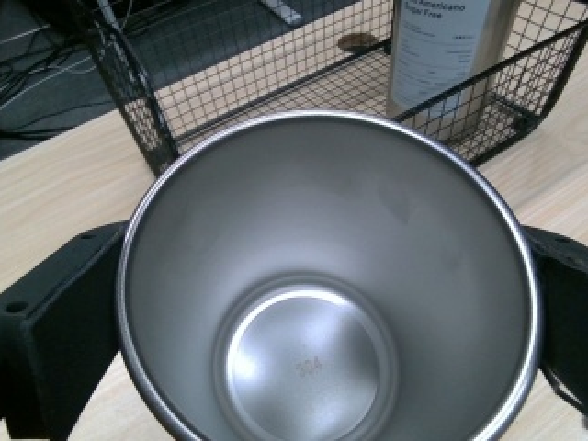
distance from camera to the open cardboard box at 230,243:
not in frame
the point at 116,381 camera depth:
10.3 inches
steel cup pixel:
326,283
spatial distance the point at 381,326 to the point at 329,315:
0.6 inches
